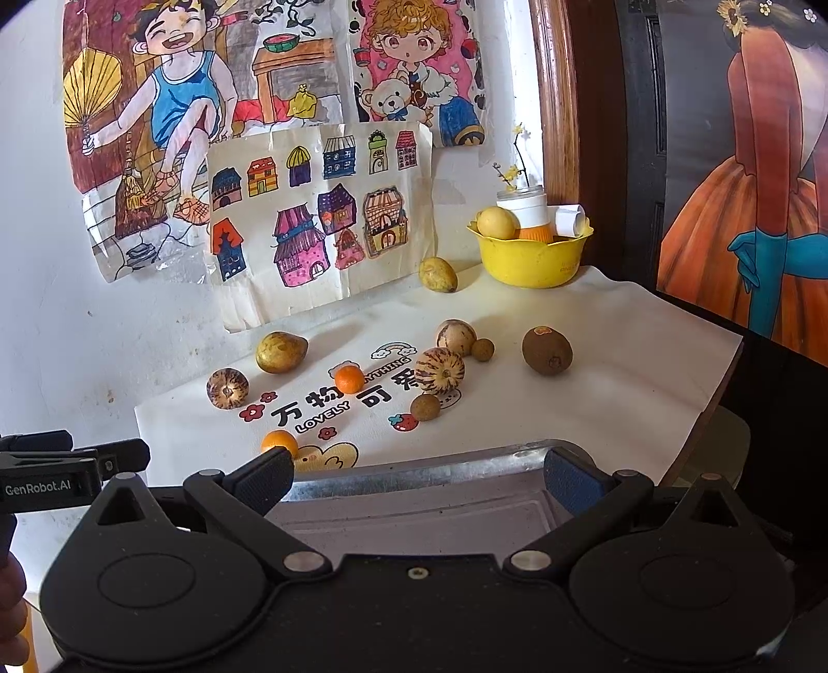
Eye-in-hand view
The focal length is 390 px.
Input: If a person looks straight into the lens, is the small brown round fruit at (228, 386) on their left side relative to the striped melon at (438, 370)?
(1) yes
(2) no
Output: 2
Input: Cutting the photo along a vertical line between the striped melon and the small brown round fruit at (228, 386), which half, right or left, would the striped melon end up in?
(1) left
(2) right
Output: 2
